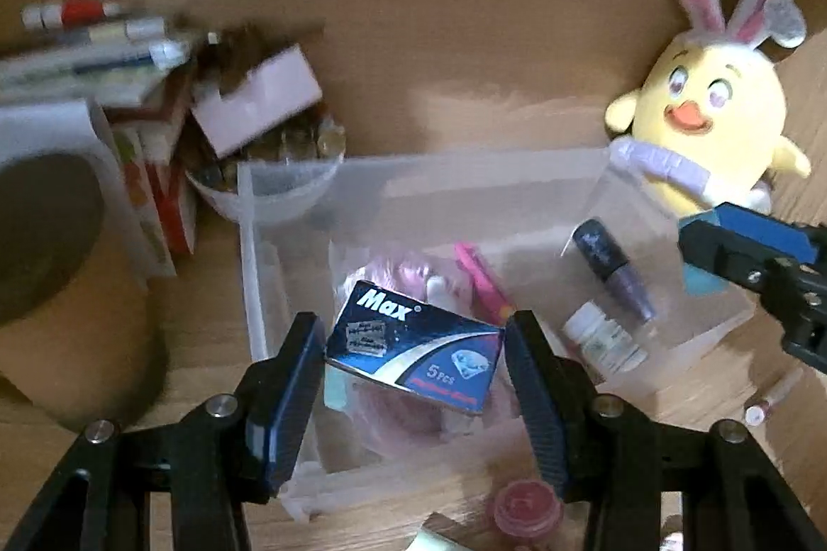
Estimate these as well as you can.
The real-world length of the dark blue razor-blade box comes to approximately 48 mm.
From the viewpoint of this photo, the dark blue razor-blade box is 119 mm away.
